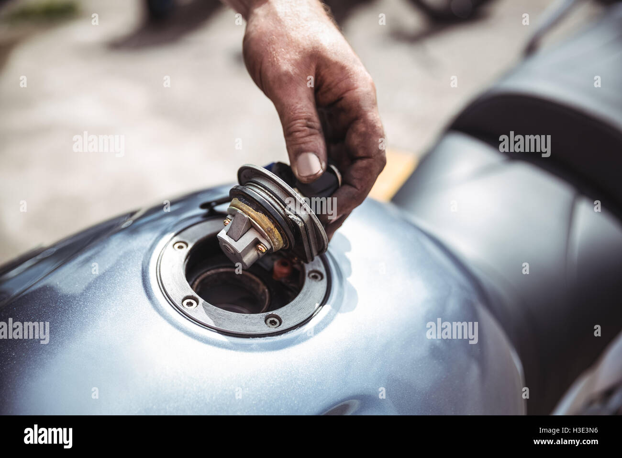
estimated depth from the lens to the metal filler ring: 41.7cm
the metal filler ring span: 9.3cm
